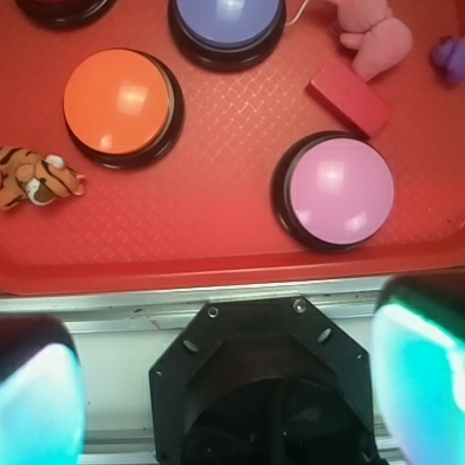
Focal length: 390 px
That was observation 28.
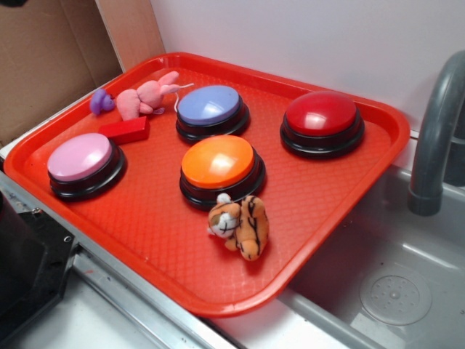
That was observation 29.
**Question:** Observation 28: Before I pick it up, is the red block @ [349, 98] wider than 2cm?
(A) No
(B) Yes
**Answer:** (B) Yes

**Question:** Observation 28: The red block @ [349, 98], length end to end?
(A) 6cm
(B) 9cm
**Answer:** (A) 6cm

